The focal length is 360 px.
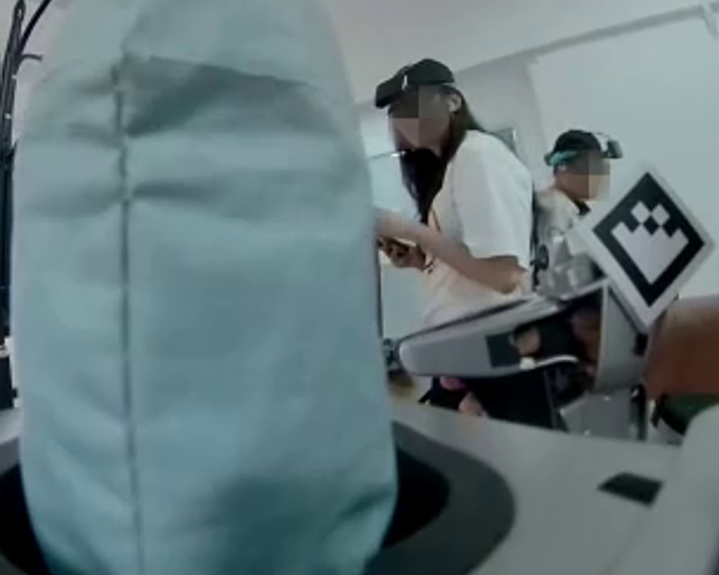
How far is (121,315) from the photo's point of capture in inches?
1.92

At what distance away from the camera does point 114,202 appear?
0.047 meters

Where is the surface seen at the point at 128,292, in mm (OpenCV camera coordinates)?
(-36, 2, 49)

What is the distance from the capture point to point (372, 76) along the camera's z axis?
2.386m

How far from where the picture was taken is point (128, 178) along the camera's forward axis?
0.154 ft

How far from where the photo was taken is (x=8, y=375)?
0.460 meters

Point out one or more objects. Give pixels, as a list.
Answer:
- folded pale blue umbrella (190,311)
- white shirt (462,230)

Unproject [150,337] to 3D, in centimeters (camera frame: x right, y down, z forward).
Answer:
(-3.3, 0.9, 5.1)

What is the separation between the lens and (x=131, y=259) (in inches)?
1.92

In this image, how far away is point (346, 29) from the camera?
2.362 metres

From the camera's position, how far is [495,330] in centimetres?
21.7
